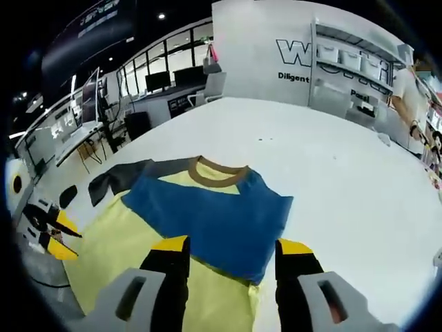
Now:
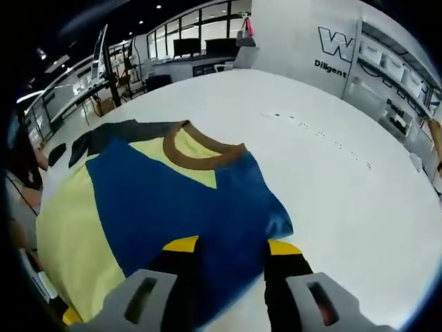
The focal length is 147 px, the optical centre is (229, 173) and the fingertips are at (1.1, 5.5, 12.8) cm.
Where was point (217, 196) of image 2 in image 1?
[243, 201]
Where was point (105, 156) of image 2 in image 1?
[140, 191]
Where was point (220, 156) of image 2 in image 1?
[235, 176]
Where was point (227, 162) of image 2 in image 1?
[241, 178]
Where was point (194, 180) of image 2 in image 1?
[225, 193]
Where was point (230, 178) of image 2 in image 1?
[248, 188]
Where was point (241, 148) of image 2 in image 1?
[246, 168]
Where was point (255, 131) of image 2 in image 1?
[251, 153]
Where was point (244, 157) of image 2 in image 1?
[250, 173]
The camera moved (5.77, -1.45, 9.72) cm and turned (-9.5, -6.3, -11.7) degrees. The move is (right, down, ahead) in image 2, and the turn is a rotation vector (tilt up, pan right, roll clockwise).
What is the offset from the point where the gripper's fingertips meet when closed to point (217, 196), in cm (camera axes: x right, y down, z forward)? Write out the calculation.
In image 1: (243, 201)
Lens distortion: small
With the camera's turn undone = (243, 201) rotated by (9.5, 6.3, 11.7) degrees = (256, 181)
Parallax in x = 256 - 217 = 39 px
Pixels from centre = 256 - 229 = 27 px
Depth = (focal length × move right - pixels from centre × move ahead) / parallax = (147 × 5.77 - 27 × 9.72) / 39 = (848.19 - 262.44) / 39 = 585.75 / 39 = 15.0 cm
Right of the camera = (x - centre x) × depth / focal length = (217 - 229) × 15.0 / 147 = -1.2 cm
Down from the camera = (y - centre y) × depth / focal length = (196 - 173) × 15.0 / 147 = 2.3 cm
Offset = (right, down, depth) - fingertips = (-1.2, 2.3, 15.0) - (1.1, 5.5, 12.8) = (-2.3, -3.2, 2.2) cm
Between the fingers? no
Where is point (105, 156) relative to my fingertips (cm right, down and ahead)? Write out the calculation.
In image 1: (140, 191)
Lens distortion: too large to triangulate
Estimated depth ≈ 19.1 cm
Right of the camera ≈ -22.3 cm
Down from the camera ≈ -3.0 cm
Offset = (right, down, depth) - fingertips = (-22.3, -3.0, 19.1) - (1.1, 5.5, 12.8) = (-23.4, -8.5, 6.3) cm
Between the fingers? no
